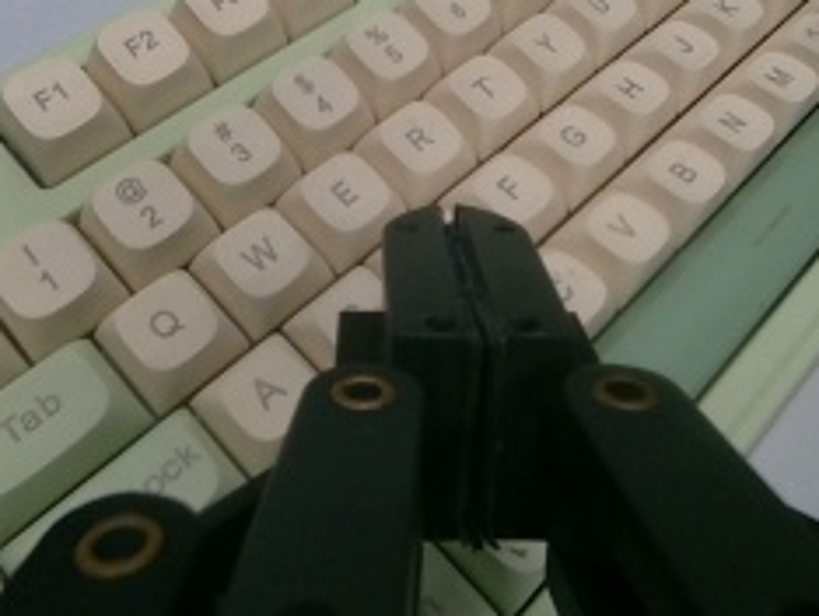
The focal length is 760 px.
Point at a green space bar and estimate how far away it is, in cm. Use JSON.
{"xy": [698, 306], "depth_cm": 13.1}
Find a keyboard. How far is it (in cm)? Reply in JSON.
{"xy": [607, 33], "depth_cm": 16.2}
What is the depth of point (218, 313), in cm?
12.1
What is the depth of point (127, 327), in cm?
11.7
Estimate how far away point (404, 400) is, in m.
0.067
